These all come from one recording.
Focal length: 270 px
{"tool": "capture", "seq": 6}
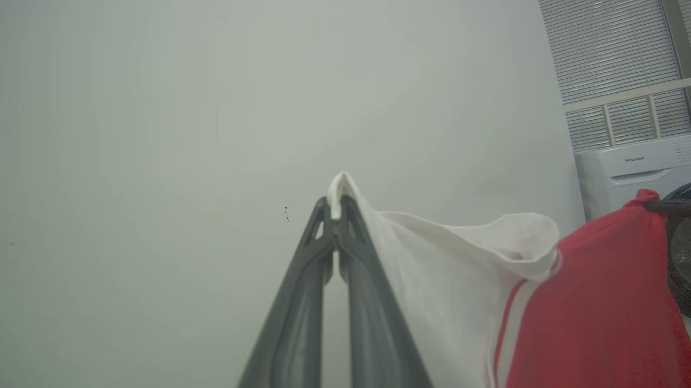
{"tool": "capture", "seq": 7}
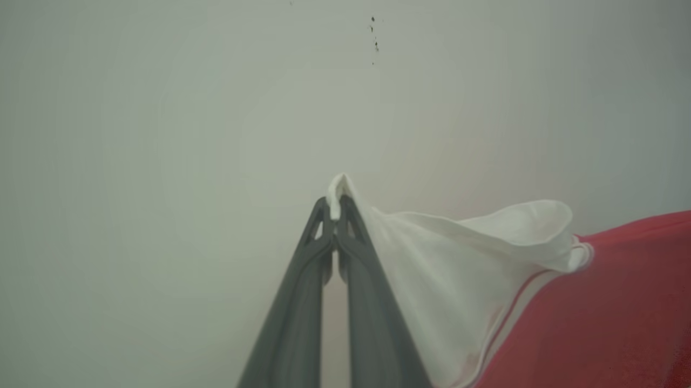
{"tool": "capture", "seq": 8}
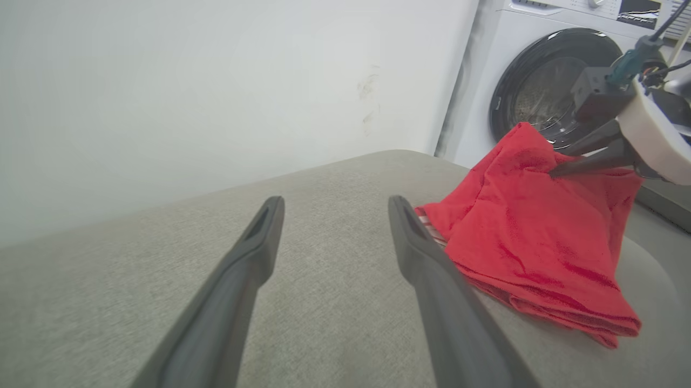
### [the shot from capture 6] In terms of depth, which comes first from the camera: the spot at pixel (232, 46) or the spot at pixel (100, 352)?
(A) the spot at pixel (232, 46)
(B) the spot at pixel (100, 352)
(B)

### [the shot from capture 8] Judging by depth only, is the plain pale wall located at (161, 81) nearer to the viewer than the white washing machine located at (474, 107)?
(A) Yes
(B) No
(A)

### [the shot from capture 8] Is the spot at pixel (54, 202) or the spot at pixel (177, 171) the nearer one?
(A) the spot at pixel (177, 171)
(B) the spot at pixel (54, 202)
(B)

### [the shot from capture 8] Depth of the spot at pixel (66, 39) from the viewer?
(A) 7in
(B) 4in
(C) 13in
(C)

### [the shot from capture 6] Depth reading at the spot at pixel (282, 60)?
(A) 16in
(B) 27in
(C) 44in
(B)

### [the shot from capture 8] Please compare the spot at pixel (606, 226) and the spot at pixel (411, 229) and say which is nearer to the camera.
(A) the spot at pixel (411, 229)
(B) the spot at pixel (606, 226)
(A)

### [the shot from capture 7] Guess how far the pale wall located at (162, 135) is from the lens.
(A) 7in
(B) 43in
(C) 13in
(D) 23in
(C)

